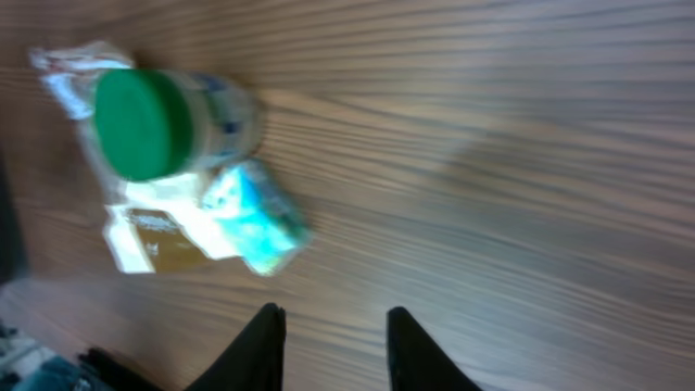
> need width of the teal packet located at (250, 206)
Answer in a sentence.
I'd say 2.1 in.
> Before I go further, how long is the teal packet located at (250, 206)? Answer in a sentence.
My estimate is 3.2 in.
